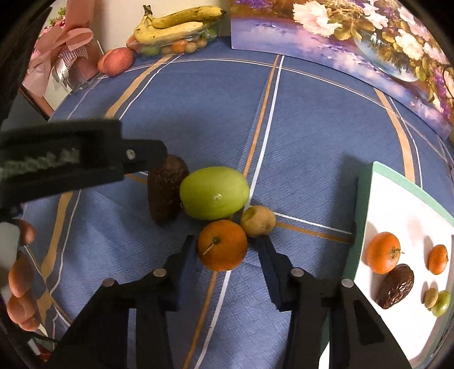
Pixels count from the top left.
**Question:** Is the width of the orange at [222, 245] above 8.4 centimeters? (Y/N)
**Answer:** N

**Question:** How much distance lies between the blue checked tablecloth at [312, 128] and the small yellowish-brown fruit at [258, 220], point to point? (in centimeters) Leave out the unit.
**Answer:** 12.2

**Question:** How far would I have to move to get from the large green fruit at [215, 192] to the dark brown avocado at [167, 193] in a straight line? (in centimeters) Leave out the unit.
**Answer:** 4.0

